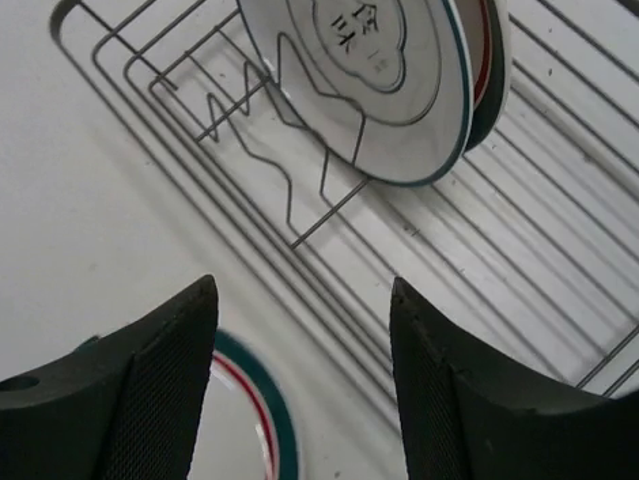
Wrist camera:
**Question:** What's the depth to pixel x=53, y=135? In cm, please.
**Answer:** 44 centimetres

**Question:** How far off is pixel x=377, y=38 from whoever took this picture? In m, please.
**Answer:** 0.30 metres

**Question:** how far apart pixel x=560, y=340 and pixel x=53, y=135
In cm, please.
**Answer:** 42 centimetres

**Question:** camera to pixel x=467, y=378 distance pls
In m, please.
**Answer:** 0.08 metres

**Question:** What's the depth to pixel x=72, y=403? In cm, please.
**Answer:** 7 centimetres

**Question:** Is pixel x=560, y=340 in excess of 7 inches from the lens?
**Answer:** yes

